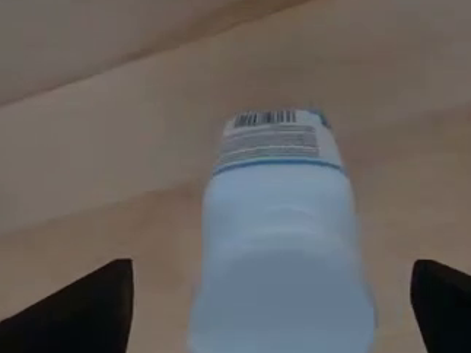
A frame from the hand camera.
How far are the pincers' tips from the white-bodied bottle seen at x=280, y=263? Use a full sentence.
The white-bodied bottle seen at x=280, y=263 sits 1.5 centimeters from the gripper's fingertips.
